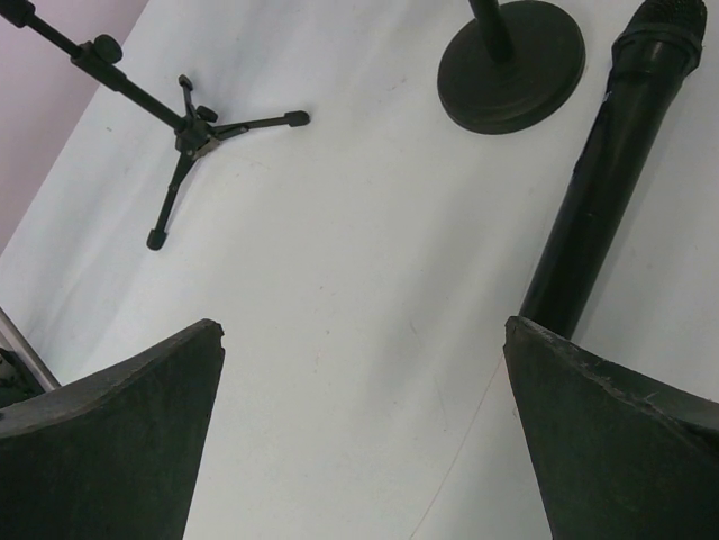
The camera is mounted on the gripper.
farther of the spot at pixel (x=248, y=381) and the spot at pixel (x=569, y=98): the spot at pixel (x=248, y=381)
farther of the spot at pixel (x=647, y=464) and the spot at pixel (x=328, y=325): the spot at pixel (x=328, y=325)
farther of the spot at pixel (x=357, y=75) and the spot at pixel (x=419, y=269): the spot at pixel (x=357, y=75)
the spot at pixel (x=264, y=335) depth: 41.1 centimeters
distance from the spot at pixel (x=569, y=98) to the spot at pixel (x=357, y=75): 19.3 centimeters
point-to-point distance the spot at pixel (x=328, y=325)–the spot at pixel (x=264, y=335): 6.4 centimeters
point-to-point distance the spot at pixel (x=248, y=381)–the spot at pixel (x=419, y=269): 17.3 centimeters
